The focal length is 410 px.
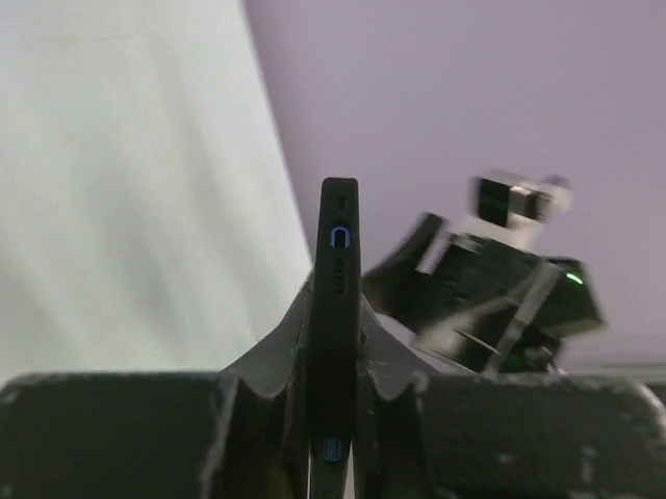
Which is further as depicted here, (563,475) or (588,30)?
(588,30)

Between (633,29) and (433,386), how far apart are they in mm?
786

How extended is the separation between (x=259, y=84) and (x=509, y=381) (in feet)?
2.31

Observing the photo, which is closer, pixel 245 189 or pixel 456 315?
pixel 456 315

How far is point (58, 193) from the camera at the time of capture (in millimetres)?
288

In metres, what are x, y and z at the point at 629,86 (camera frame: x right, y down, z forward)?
(0.455, -0.259, 0.627)

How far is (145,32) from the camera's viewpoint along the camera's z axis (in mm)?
400

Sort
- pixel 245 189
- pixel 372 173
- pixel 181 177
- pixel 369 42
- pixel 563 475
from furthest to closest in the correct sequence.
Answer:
pixel 372 173 → pixel 369 42 → pixel 245 189 → pixel 181 177 → pixel 563 475

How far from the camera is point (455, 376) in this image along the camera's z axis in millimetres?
34

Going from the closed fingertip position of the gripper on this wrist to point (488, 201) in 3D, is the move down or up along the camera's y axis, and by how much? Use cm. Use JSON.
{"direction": "up", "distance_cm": 6.2}

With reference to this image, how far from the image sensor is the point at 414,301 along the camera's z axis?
1.174ft

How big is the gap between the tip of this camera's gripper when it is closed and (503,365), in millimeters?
211

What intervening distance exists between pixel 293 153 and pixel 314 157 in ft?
0.13

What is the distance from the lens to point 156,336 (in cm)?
36.5

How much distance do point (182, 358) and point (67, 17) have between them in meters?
0.30

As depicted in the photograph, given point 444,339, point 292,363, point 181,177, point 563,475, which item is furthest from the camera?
point 181,177

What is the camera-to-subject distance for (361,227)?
81.5 centimetres

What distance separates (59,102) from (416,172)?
57.1 centimetres

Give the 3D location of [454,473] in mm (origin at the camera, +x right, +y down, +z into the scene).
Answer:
(9, 16, 30)

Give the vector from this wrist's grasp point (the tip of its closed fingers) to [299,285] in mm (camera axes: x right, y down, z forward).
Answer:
(-64, 40, 571)

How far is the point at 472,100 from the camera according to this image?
2.220 ft

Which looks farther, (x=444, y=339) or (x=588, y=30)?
(x=588, y=30)

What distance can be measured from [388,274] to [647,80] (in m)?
0.59

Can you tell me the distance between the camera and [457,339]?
30.1cm

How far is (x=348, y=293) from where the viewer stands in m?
0.10

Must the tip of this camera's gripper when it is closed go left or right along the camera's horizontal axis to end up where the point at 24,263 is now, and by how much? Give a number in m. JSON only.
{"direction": "left", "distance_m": 0.199}

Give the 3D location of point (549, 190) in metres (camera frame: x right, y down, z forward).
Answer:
(0.179, -0.052, 0.340)
